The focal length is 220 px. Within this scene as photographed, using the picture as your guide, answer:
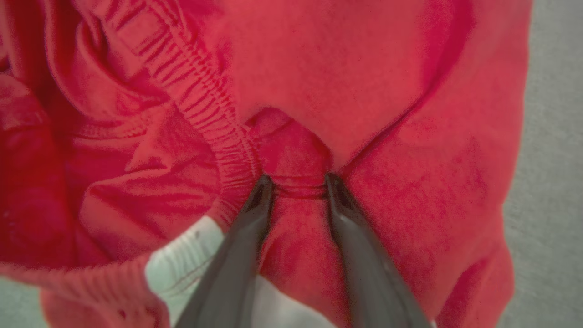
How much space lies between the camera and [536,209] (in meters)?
0.087

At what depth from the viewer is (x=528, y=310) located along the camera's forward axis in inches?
3.19
